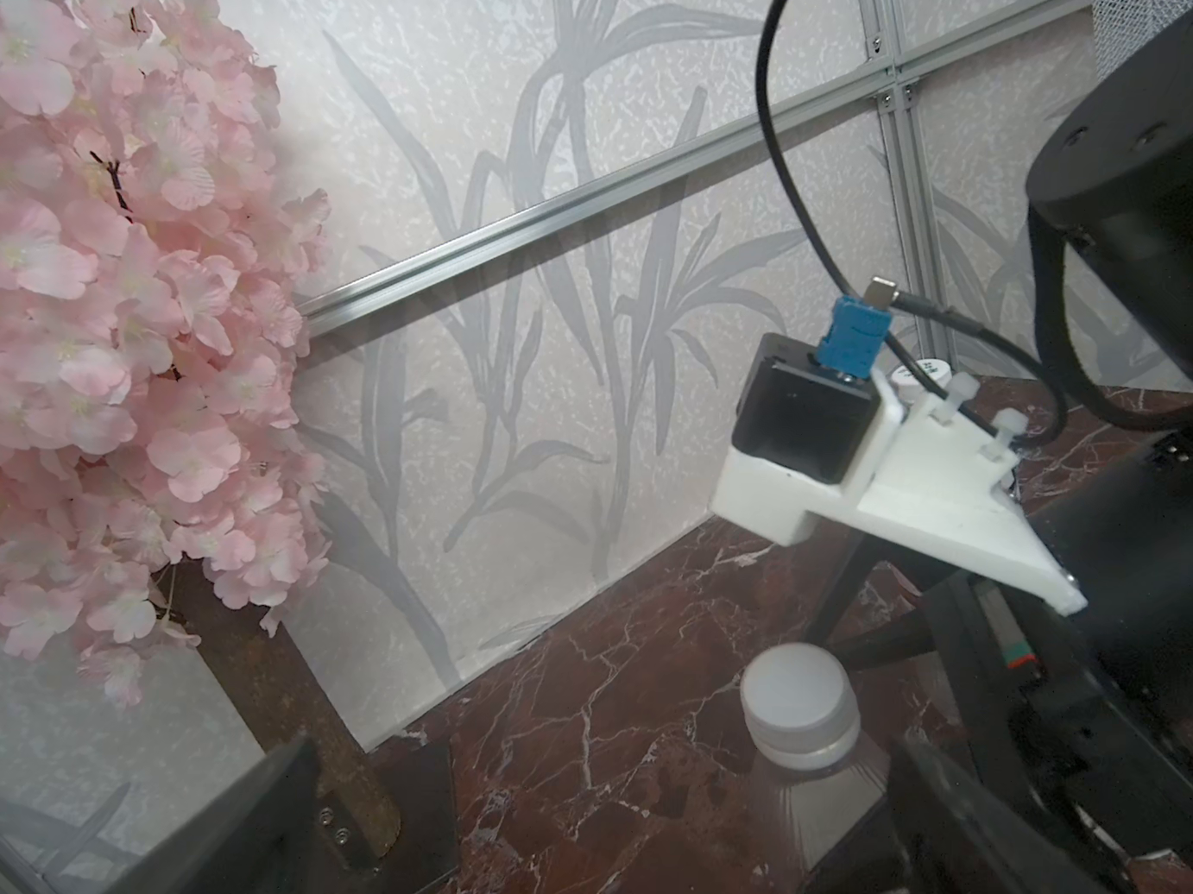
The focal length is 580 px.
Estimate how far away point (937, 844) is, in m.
0.079
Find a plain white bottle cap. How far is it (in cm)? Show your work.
Position in the image: (793, 687)
Endpoints: (745, 720), (853, 693)
Size in the image = √((853 - 745)² + (720 - 693)²) = 111 px
True size ≈ 3.9 cm
Distance from the camera = focal length · true size / size in the image = 580 · 3.9 / 111 = 20.4 cm
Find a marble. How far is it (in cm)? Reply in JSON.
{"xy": [597, 737], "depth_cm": 49.8}
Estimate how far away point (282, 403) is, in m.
0.349
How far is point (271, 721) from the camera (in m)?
0.413
